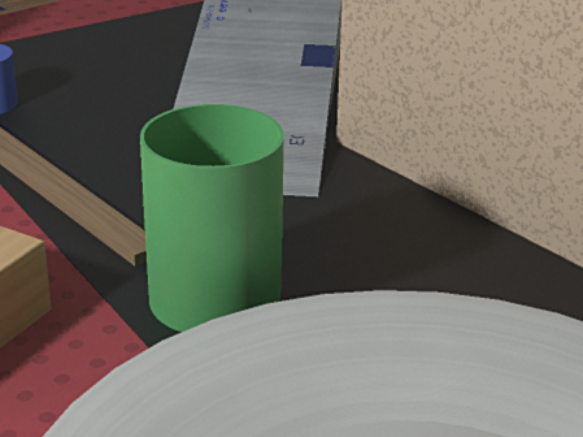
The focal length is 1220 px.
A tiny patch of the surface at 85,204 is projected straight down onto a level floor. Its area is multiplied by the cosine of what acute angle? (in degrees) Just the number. 0
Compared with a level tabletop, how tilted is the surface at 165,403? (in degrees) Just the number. 21
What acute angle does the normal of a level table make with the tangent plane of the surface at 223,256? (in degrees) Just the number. 0
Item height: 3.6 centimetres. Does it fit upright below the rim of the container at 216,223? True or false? True.
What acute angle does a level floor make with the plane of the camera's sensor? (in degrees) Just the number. 60
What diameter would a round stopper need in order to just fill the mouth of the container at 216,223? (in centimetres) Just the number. 5.0
